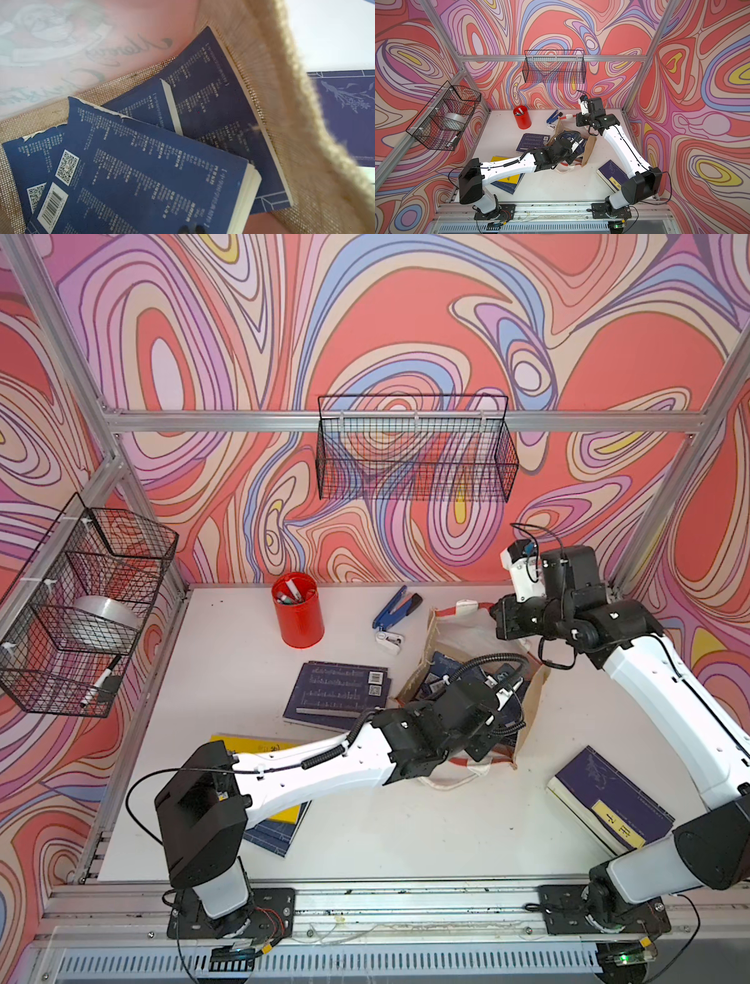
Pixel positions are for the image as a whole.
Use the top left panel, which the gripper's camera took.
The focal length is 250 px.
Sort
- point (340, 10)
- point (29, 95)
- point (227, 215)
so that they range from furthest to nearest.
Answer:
point (340, 10) → point (29, 95) → point (227, 215)

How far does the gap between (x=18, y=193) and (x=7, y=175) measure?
0.019m

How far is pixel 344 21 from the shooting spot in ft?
1.223

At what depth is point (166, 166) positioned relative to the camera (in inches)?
5.72

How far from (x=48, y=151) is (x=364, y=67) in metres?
0.404

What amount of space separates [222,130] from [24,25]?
138 mm

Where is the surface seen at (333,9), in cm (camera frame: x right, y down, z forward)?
(23.4, -16.2, 38.5)

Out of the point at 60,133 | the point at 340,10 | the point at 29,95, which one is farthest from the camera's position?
the point at 340,10

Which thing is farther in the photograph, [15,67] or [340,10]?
[340,10]

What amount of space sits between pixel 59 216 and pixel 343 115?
11.63 inches

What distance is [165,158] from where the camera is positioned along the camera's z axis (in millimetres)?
147

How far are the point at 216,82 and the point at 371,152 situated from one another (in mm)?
184

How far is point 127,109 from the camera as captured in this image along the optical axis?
22.1 centimetres

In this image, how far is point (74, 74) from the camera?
8.51 inches

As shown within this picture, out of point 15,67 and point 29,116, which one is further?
point 29,116

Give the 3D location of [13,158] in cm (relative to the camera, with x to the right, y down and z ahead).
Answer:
(-16.6, 3.7, 24.0)

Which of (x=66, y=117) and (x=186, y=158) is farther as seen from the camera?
(x=66, y=117)

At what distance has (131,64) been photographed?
0.742 feet

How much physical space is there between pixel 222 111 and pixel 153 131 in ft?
0.160

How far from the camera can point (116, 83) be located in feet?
0.799

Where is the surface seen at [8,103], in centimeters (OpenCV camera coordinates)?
(-16.0, -1.1, 22.1)

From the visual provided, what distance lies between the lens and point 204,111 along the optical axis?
17.9 cm

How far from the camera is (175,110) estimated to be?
0.194 metres
